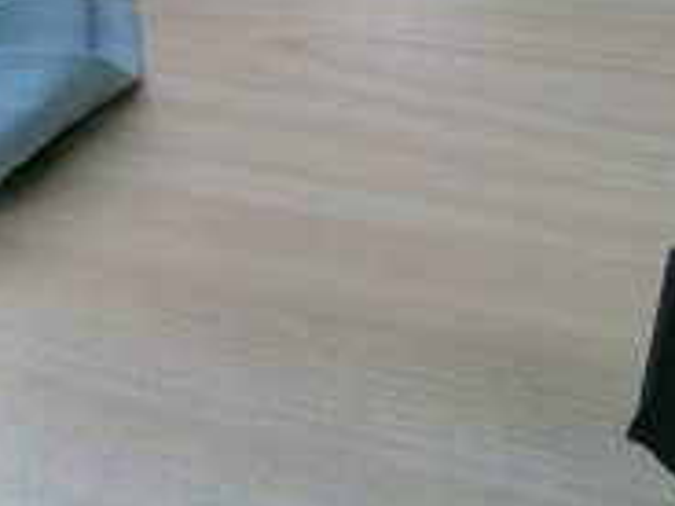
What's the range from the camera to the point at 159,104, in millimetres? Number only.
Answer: 199
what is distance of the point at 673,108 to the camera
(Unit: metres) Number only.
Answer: 0.205
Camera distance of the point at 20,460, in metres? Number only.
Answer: 0.131
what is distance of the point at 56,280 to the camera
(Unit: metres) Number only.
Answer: 0.158
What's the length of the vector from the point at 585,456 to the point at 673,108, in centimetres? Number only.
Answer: 10.2
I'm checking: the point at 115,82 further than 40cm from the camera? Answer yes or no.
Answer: no
